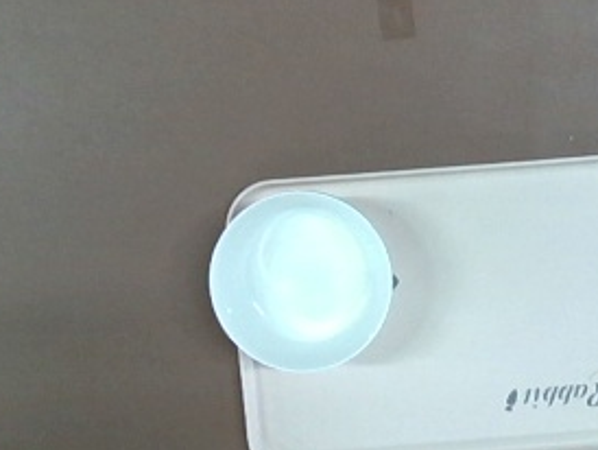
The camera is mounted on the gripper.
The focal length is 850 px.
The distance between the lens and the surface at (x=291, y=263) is 0.59 meters.
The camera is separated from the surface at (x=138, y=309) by 0.62 meters.
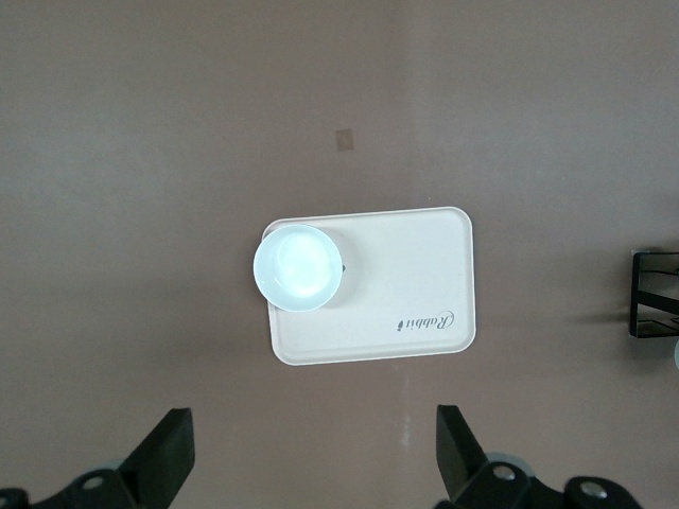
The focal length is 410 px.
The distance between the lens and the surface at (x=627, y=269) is 0.62 meters.
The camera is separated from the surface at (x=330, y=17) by 0.57 meters.
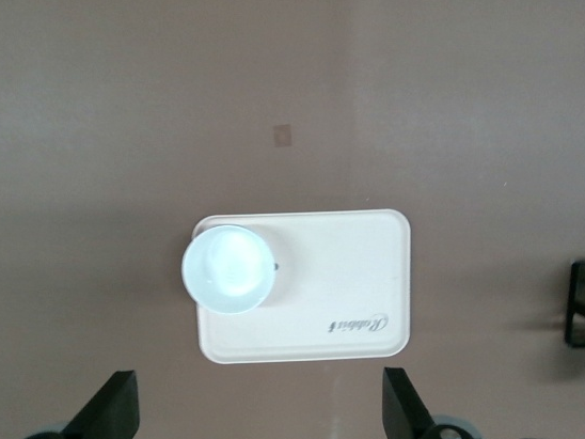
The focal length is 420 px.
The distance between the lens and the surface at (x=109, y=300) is 0.59 meters.
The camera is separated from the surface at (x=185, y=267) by 0.54 meters.
